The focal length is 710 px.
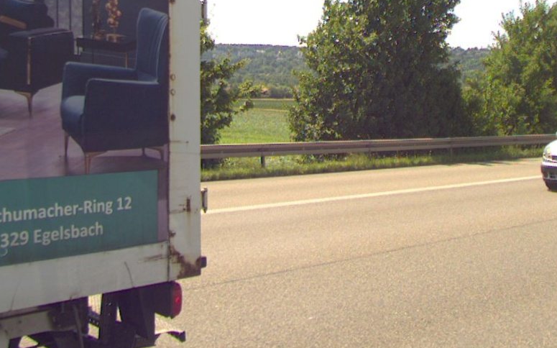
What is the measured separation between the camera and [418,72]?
982 inches

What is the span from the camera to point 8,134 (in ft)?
8.22

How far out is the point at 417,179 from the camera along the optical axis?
639 inches

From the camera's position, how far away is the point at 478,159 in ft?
75.6

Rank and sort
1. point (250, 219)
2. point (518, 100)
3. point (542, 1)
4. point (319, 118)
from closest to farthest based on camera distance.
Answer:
1. point (250, 219)
2. point (319, 118)
3. point (518, 100)
4. point (542, 1)

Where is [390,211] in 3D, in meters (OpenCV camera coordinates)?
(1.70, 0.53, 11.00)

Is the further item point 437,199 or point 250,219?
point 437,199

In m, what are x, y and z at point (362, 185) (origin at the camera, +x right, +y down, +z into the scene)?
(1.73, 0.20, 14.92)

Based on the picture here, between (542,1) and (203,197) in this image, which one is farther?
(542,1)

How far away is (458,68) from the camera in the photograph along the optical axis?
26210 millimetres

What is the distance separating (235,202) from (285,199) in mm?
1014

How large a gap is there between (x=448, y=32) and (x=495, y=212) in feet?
56.1

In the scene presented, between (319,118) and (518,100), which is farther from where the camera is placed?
(518,100)

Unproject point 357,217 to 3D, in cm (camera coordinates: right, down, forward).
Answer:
(113, 59, 1038)

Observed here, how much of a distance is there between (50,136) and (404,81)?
2328 cm

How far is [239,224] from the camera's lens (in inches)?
380

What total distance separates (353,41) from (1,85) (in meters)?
23.9

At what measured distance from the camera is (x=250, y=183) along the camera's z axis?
15.1 m

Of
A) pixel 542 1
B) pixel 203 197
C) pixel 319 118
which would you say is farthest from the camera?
pixel 542 1

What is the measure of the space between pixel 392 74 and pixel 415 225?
49.7 ft

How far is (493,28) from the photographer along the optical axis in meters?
36.4

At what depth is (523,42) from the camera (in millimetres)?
33974

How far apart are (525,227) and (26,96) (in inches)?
323
